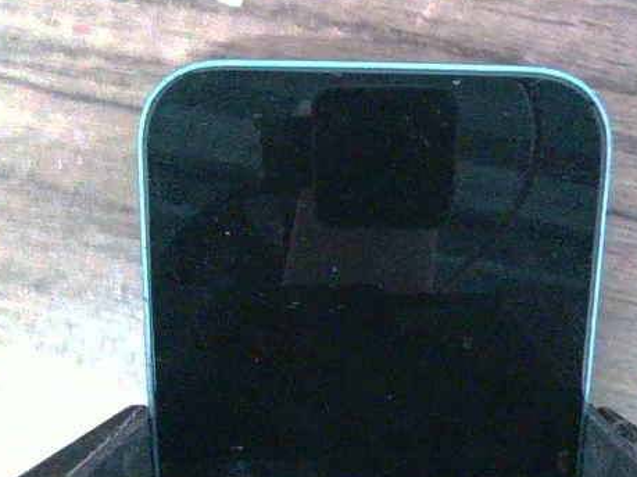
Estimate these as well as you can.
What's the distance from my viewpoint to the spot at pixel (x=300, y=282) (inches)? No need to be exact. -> Around 3 inches
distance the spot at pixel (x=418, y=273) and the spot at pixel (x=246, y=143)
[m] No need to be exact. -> Around 0.03 metres
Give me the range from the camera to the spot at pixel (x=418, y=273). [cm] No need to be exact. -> Around 8 centimetres
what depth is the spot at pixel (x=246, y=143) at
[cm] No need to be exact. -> Around 8 centimetres
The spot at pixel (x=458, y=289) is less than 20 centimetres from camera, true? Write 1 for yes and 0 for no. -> 1
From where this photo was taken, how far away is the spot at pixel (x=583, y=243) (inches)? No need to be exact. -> Around 3 inches
